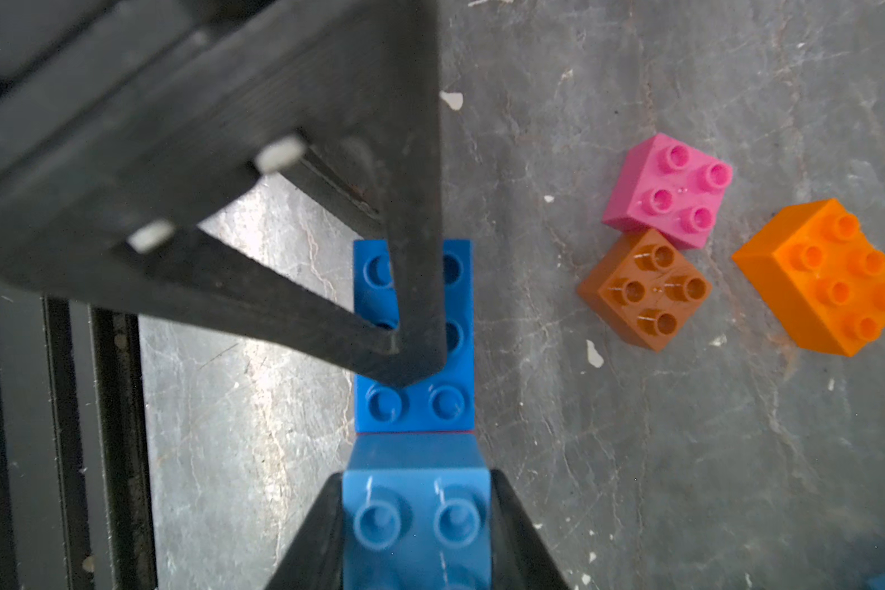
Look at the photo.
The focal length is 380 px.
<question>Which of the orange brick @ 810,262 or the pink brick @ 672,185 could be slid right, as the camera sees it, without getting any closer to the other?</question>
<answer>the orange brick</answer>
<question>If the orange brick @ 810,262 and the pink brick @ 672,185 were packed in a box in reverse order from how the photo shows them, which side would the orange brick @ 810,262 be on, left or right?</question>
<answer>left</answer>
